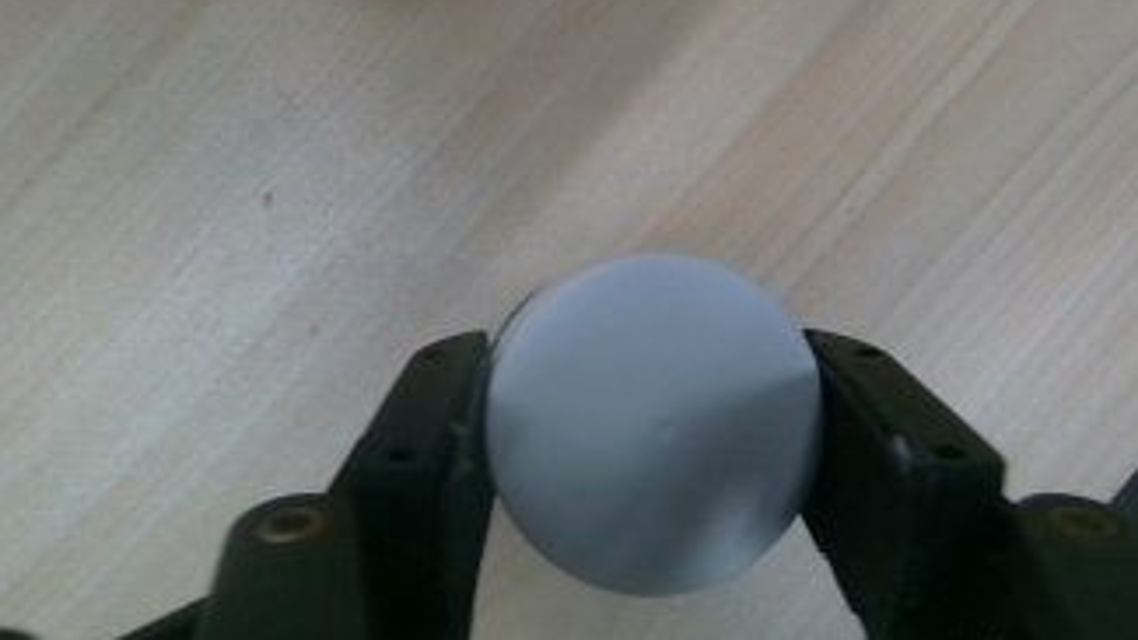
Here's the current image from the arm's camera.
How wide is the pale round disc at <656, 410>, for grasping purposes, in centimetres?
3.9 centimetres or so.

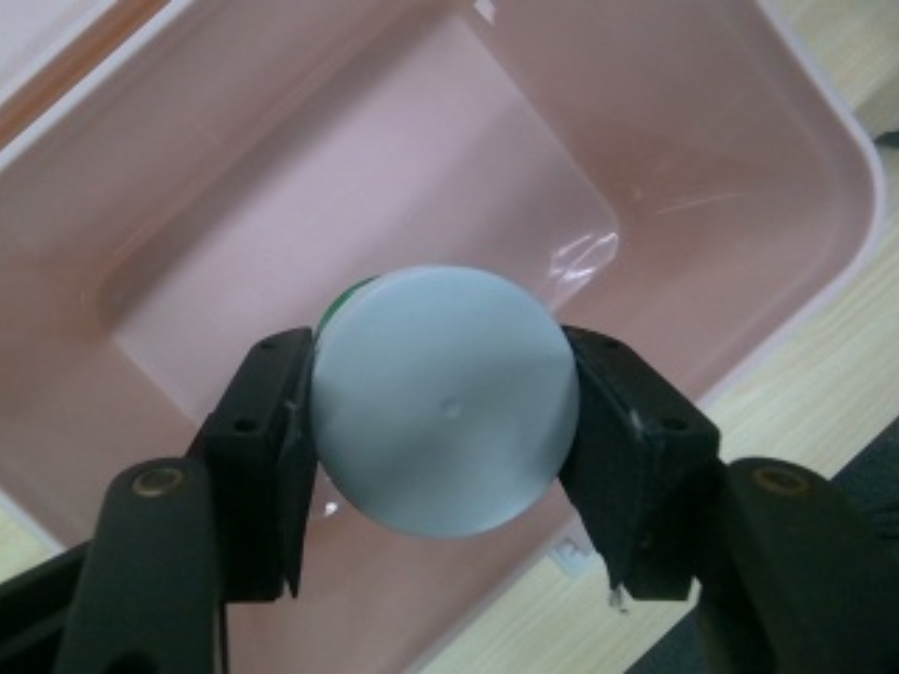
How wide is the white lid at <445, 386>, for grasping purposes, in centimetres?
3.9 centimetres or so.

